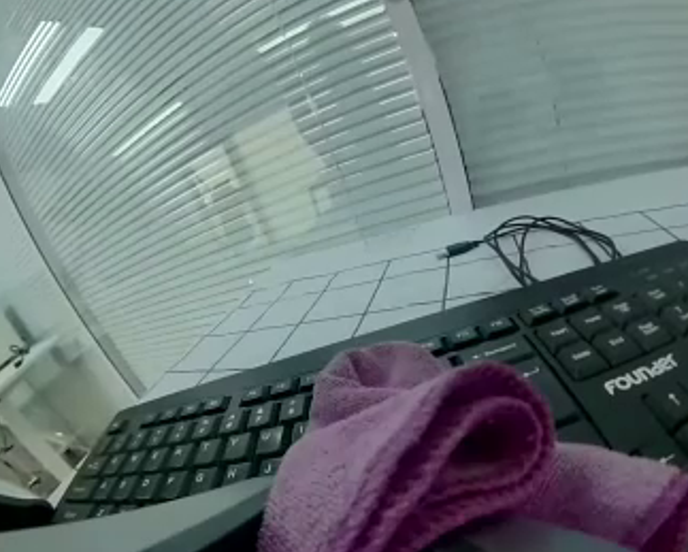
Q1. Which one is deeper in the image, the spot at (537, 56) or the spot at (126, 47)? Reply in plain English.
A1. The spot at (126, 47) is further away.

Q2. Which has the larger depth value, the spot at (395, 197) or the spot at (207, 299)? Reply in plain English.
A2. I think the spot at (207, 299).

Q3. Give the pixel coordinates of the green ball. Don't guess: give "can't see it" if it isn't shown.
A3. can't see it

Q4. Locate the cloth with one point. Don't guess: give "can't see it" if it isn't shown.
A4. (407, 450)

